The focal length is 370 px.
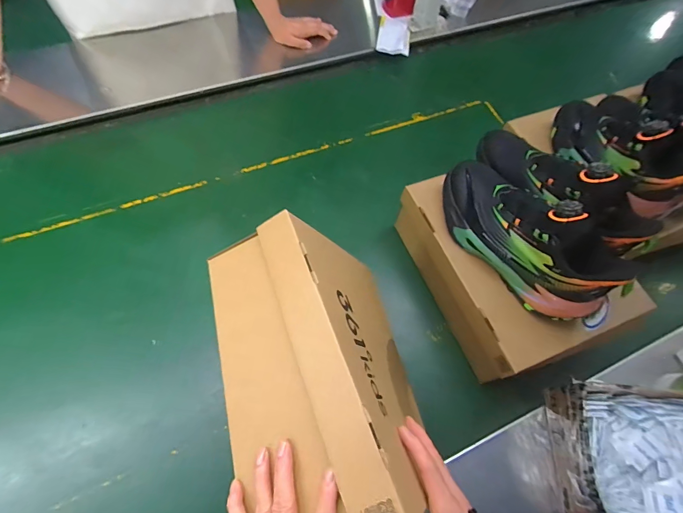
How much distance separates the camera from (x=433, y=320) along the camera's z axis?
0.62 m

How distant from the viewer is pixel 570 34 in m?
0.98

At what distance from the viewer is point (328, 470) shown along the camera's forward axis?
0.950 feet

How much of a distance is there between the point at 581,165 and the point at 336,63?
0.59 m

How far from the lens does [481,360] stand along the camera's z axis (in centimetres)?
54.6

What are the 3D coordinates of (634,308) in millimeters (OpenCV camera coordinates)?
(412, 73, 518)

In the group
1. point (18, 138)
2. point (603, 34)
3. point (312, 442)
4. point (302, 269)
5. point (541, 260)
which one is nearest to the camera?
point (312, 442)

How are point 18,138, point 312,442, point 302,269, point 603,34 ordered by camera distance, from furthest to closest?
point 603,34 > point 18,138 > point 302,269 > point 312,442

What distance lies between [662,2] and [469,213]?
1.21m

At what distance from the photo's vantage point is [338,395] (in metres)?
0.31

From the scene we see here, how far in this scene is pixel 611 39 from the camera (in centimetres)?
103.3

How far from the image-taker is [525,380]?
1.887 feet

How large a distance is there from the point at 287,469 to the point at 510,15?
1190 mm

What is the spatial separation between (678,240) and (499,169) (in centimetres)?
32.3

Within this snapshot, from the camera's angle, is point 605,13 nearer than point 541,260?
No

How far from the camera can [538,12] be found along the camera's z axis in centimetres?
101.7

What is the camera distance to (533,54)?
0.92 m

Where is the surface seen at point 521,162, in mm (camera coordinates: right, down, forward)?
(263, -138, 538)

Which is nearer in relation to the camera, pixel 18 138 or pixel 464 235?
pixel 464 235

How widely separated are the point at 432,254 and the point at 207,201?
0.44 m

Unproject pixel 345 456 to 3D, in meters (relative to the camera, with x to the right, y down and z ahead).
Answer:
(0.003, 0.156, 0.288)

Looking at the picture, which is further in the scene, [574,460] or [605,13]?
[605,13]

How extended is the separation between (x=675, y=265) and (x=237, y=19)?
1109mm
